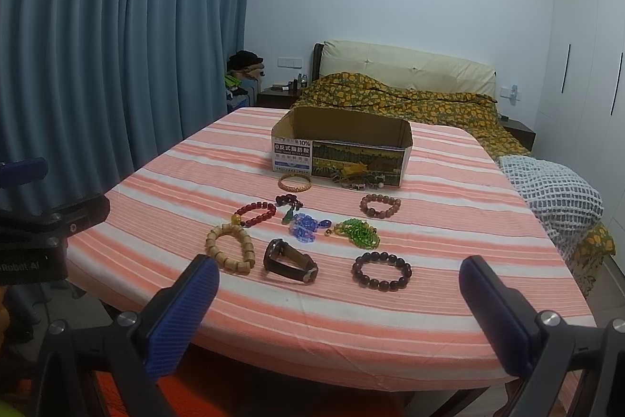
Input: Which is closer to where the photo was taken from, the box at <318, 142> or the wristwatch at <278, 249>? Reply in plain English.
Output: Comparing how far the box at <318, 142> and the wristwatch at <278, 249> are from the camera, the nearer is the wristwatch.
